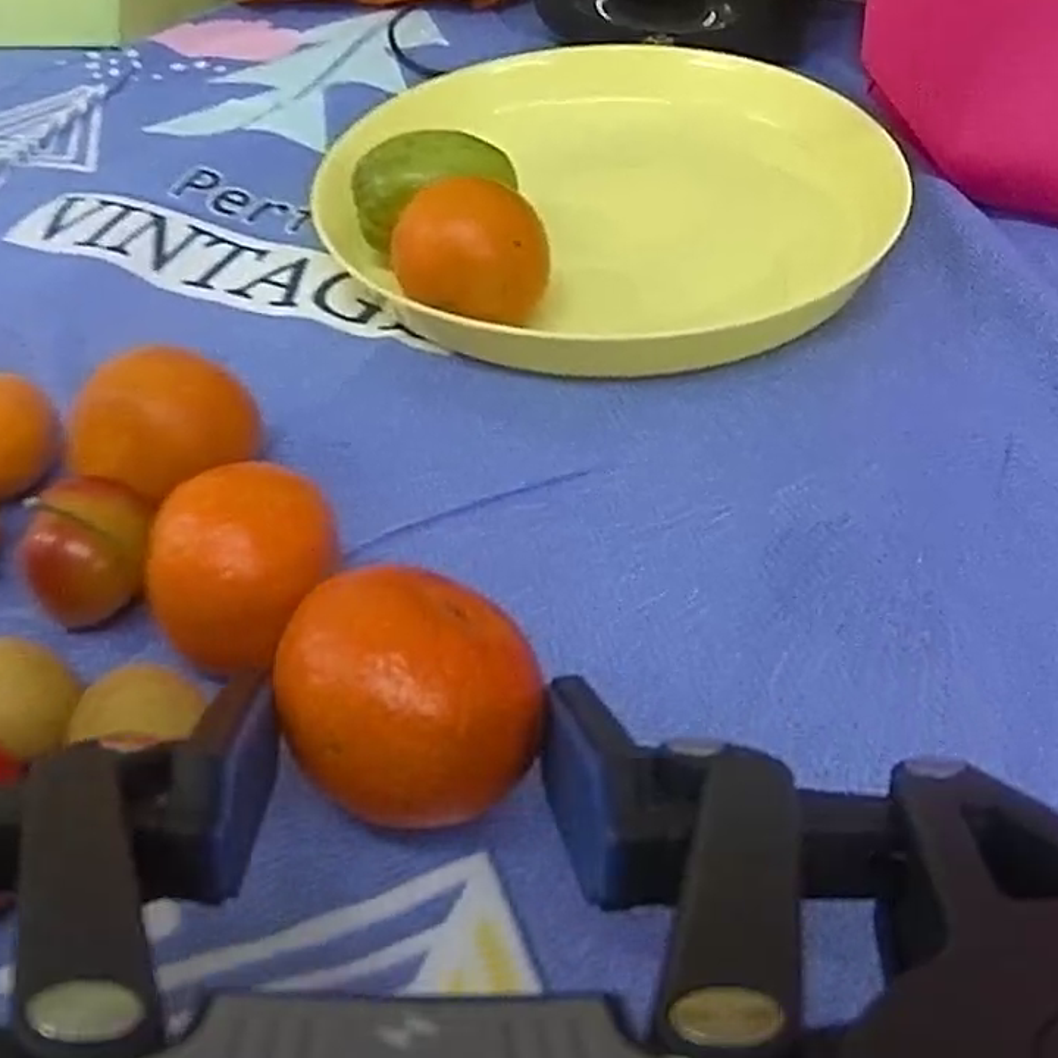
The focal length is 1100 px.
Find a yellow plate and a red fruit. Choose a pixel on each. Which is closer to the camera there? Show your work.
Yellow plate: at (714, 202), depth: about 33.7 cm
Red fruit: at (78, 559), depth: about 20.9 cm
Depths: 20.9 < 33.7
Closer: red fruit
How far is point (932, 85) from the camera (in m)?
0.30
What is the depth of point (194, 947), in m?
0.15
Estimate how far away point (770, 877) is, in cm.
7.2
